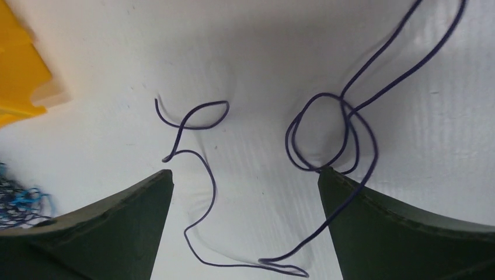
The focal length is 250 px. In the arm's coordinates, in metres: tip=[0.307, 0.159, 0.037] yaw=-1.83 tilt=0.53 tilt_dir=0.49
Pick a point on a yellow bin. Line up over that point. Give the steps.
Yellow bin: at (24, 72)
Going straight down, the gripper lands at: (259, 152)
Gap right in the picture ≈ -0.185 m
Gap up in the picture ≈ 0.043 m
Picture right, in the arm's axes = (cos(yaw), sin(yaw)) = (cos(-1.83), sin(-1.83)) = (-0.256, -0.967)
Picture up, in the arm's axes = (-sin(yaw), cos(yaw)) = (0.967, -0.256)
Move = gap right × picture right + gap up × picture up = -0.185 × (-0.256, -0.967) + 0.043 × (0.967, -0.256) = (0.089, 0.168) m
Goal = tip + move = (0.307, 0.159) + (0.089, 0.168) = (0.396, 0.327) m
Length of the move = √(0.089² + 0.168²) = 0.190 m
Lined up already (within 0.02 m)? 0.190 ≥ 0.02, so no
